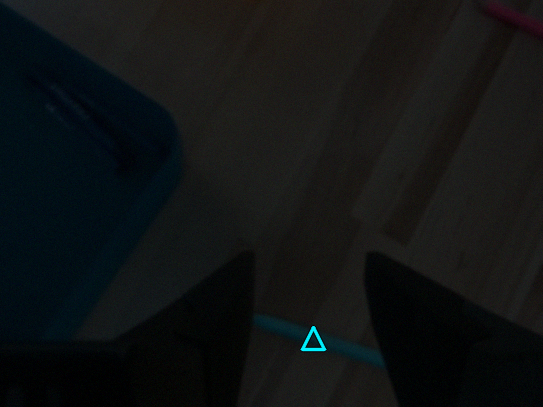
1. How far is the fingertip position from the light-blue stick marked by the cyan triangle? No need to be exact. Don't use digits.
One hundred thirty-eight millimetres
